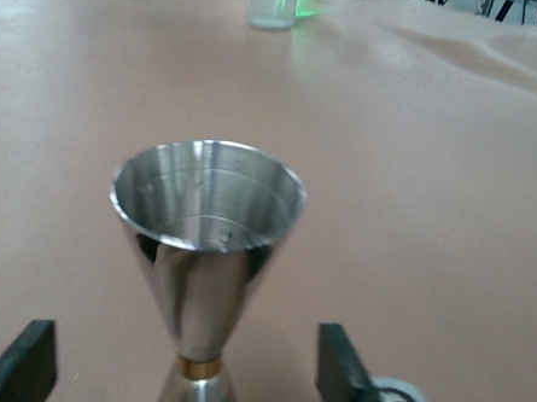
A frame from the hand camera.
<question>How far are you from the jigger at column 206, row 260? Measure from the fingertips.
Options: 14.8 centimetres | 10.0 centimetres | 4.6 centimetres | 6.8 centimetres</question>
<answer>6.8 centimetres</answer>
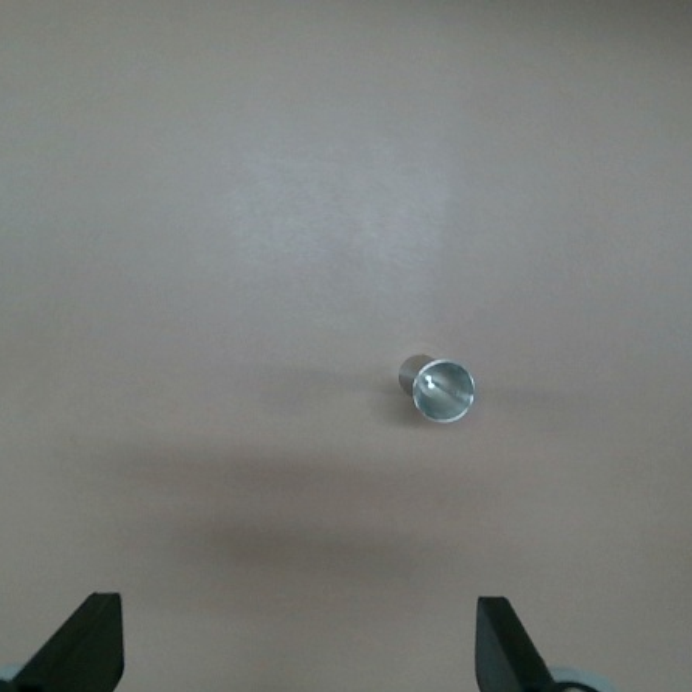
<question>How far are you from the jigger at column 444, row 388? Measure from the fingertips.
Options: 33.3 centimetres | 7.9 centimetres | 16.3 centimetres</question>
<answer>33.3 centimetres</answer>
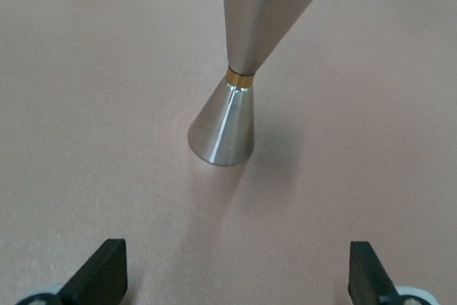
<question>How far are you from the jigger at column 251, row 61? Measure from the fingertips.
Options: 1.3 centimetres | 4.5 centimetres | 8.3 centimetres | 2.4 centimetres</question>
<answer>8.3 centimetres</answer>
